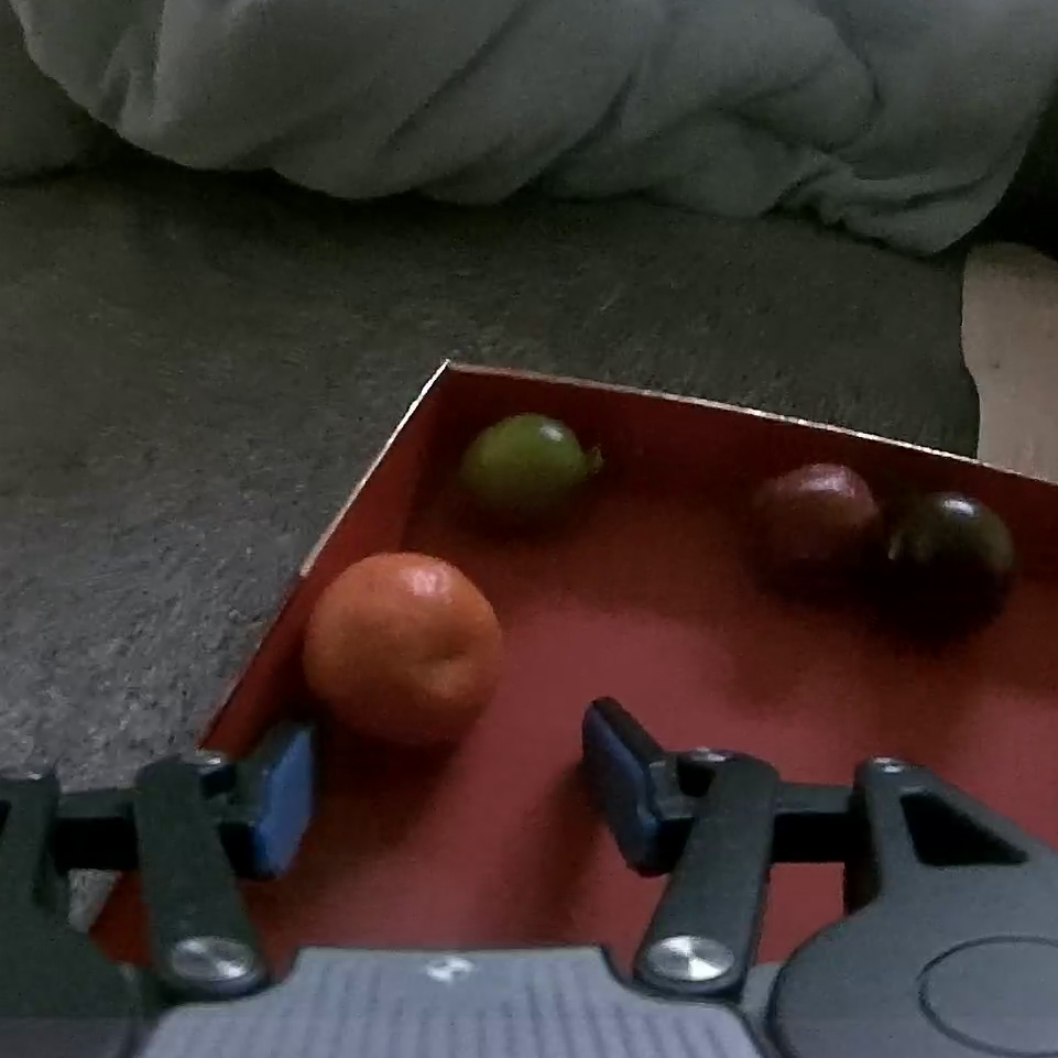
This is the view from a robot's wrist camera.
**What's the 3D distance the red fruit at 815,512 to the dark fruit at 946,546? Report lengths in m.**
approx. 0.034 m

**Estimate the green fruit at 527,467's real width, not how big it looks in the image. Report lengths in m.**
approx. 0.030 m

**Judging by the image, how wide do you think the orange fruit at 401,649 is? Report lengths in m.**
approx. 0.037 m

